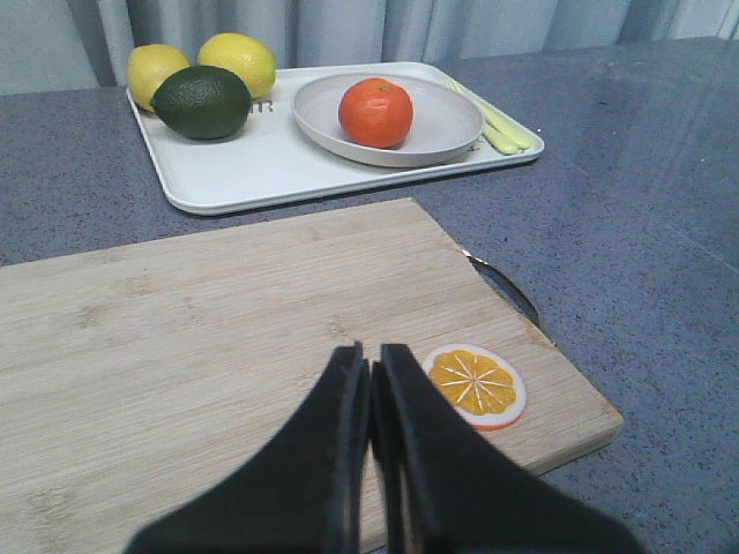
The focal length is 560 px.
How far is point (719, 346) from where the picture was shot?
37.9 centimetres

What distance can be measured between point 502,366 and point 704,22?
1.043 metres

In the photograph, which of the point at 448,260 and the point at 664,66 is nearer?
the point at 448,260

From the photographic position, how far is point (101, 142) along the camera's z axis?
1.714ft

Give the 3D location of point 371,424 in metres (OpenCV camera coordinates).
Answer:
(0.000, 0.034, 0.113)

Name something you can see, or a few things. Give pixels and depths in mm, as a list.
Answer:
- wooden cutting board (209, 335): 327 mm

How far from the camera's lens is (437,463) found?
0.245 ft

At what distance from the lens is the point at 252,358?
1.039ft

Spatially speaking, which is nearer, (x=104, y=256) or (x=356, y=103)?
(x=104, y=256)

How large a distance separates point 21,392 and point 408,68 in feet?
1.967

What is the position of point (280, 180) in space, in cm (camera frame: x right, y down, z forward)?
(-7.9, -6.2, 49.4)

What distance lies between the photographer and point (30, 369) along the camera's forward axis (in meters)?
0.294

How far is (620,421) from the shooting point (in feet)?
0.996

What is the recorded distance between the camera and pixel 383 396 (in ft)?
0.350

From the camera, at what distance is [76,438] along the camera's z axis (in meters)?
0.266

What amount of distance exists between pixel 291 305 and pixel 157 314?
0.078m

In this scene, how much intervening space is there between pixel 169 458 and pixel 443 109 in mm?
487

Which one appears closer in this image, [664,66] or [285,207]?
[285,207]
